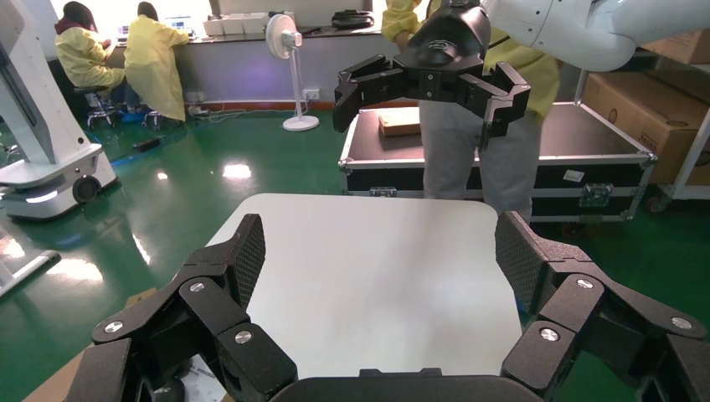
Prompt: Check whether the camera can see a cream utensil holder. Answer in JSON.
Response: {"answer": false}

Prompt: I want to know how far the person near x=511, y=159 is from the camera. I need it in m. Answer in JSON.
Response: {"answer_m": 1.06}

